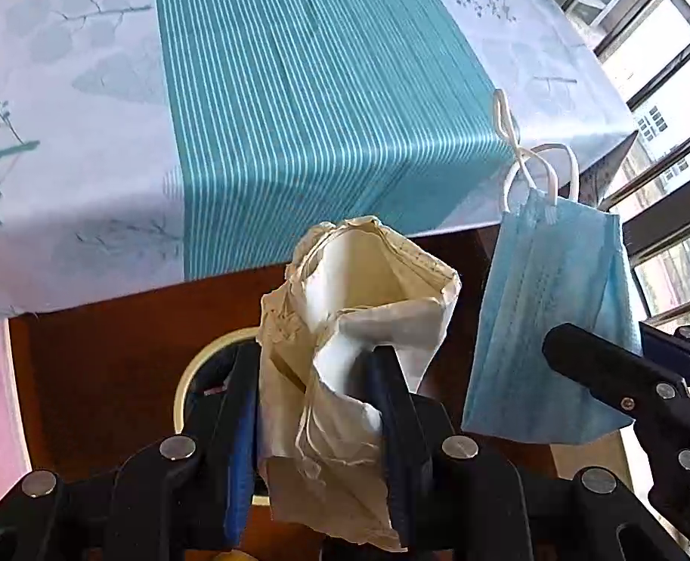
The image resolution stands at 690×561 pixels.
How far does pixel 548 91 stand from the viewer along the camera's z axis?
34.6cm

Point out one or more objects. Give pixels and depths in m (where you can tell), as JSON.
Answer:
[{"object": "mask", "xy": [552, 319]}, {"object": "crumpled white paper bag", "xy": [356, 325], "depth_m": 0.105}]

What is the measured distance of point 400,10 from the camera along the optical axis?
0.322 metres

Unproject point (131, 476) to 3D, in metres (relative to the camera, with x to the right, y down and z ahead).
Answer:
(-0.034, 0.033, 0.065)

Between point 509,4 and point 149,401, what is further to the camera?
point 149,401

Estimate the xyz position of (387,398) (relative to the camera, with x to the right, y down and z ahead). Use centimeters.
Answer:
(0.9, 2.4, 9.1)

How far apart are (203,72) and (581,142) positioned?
31.3 centimetres

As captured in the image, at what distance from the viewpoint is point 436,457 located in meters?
0.074

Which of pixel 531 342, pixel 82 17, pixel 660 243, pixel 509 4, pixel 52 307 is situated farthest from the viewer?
pixel 660 243

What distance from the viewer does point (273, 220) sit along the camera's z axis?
29.3 cm

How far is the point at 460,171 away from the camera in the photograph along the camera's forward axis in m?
0.322

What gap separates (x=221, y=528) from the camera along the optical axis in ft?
0.211

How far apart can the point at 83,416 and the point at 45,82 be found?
712 millimetres

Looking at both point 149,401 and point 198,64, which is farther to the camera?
point 149,401

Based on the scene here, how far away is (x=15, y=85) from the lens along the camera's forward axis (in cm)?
20.9

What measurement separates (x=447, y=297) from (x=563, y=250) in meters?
0.083

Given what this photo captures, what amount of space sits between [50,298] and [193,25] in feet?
0.696

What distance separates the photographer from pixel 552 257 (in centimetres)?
17.0
